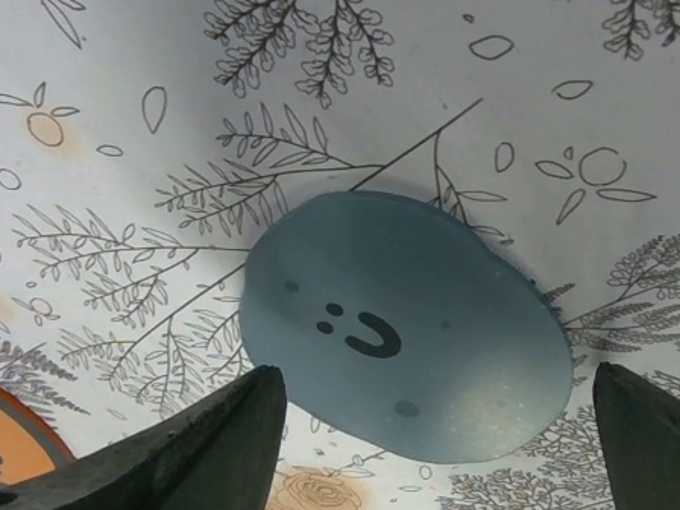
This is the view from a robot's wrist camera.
So how far away from us is pixel (149, 64) in this picture, in millimeters?
Answer: 133 millimeters
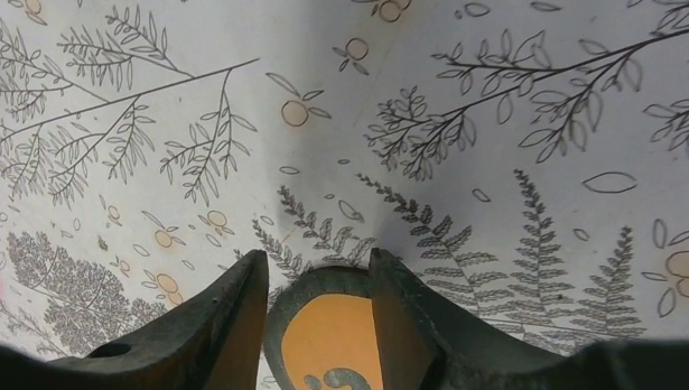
So how far away from us is pixel (301, 110) in this picture, in millimeters?
Answer: 140 millimeters
